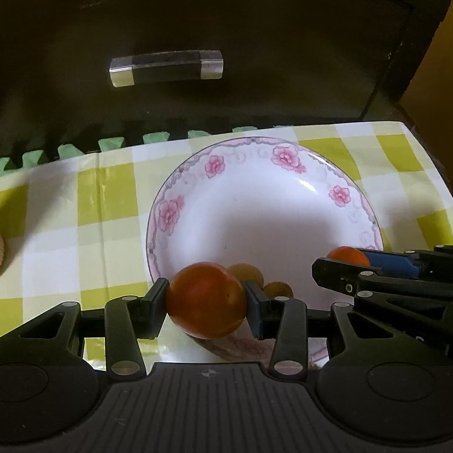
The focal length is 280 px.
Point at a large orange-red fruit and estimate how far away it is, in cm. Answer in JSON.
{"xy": [206, 300], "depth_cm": 12.2}
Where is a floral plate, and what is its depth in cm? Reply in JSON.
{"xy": [263, 202], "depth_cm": 22.9}
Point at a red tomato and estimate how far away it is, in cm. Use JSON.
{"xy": [343, 253], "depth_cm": 16.1}
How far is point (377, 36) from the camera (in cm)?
17.9
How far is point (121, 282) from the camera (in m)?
0.200
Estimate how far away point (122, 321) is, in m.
0.085
